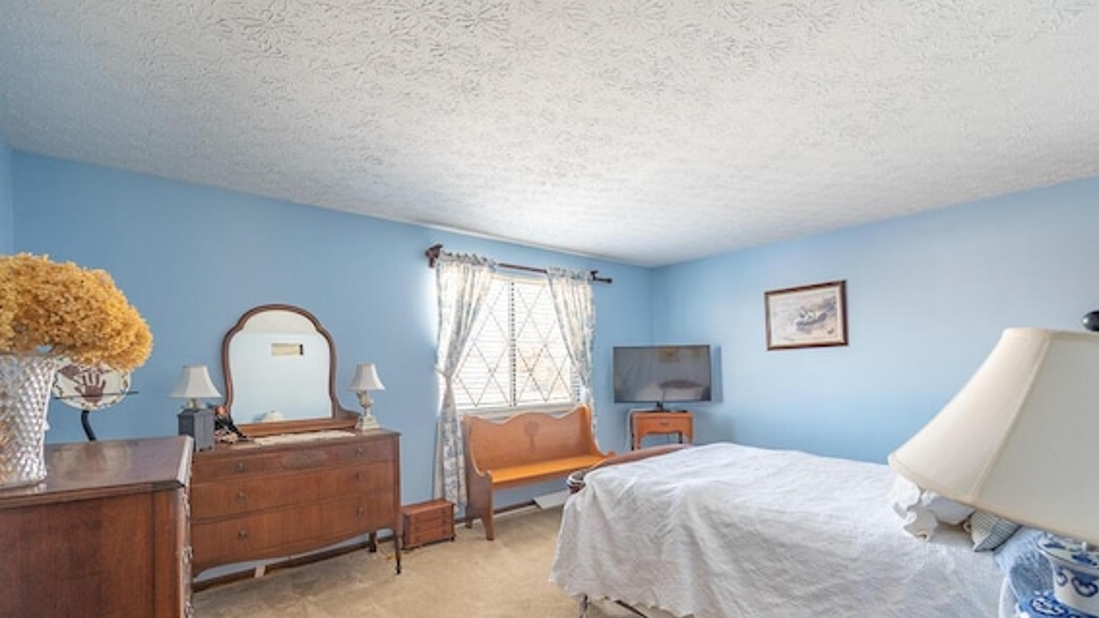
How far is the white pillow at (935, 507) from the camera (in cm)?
162.9
